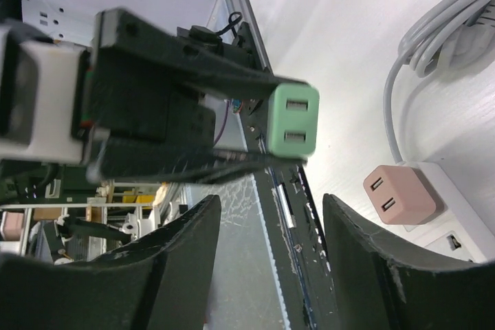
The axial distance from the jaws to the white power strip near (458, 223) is 0.019 metres.
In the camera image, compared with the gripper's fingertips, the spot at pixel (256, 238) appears lower.
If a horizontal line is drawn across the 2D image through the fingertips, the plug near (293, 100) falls above it.
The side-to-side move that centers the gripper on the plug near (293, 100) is 0.013 metres right.
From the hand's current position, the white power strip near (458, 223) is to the right.
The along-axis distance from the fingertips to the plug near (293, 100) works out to 0.051 metres.
